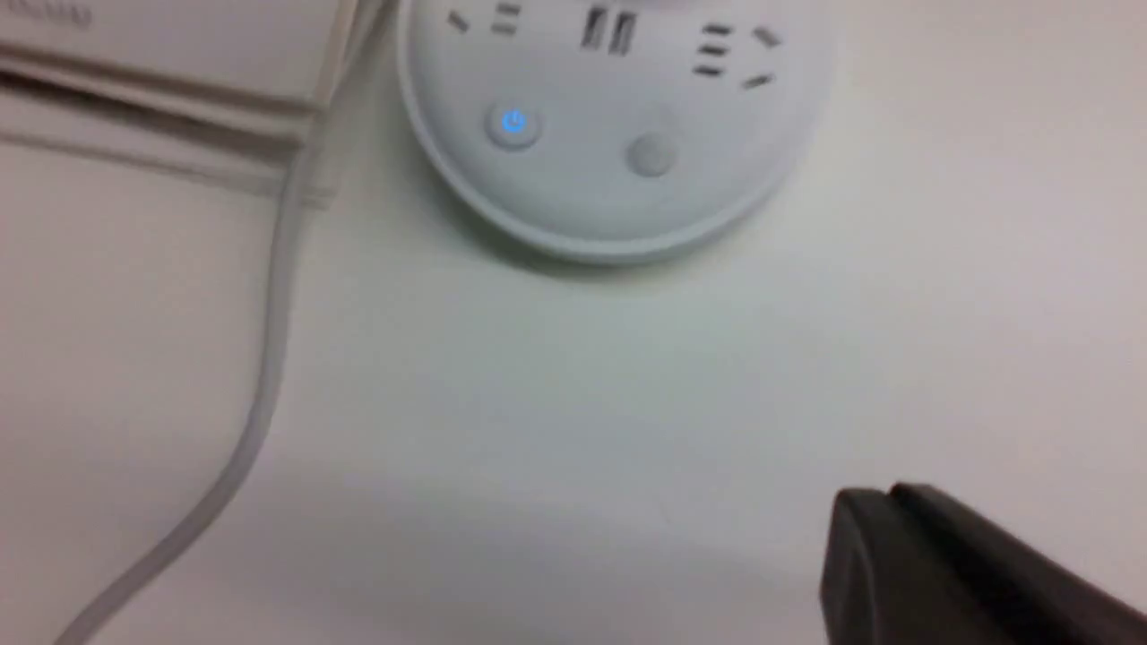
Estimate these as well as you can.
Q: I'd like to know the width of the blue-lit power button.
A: 1.6 centimetres.
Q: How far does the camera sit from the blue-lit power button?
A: 24.4 centimetres.
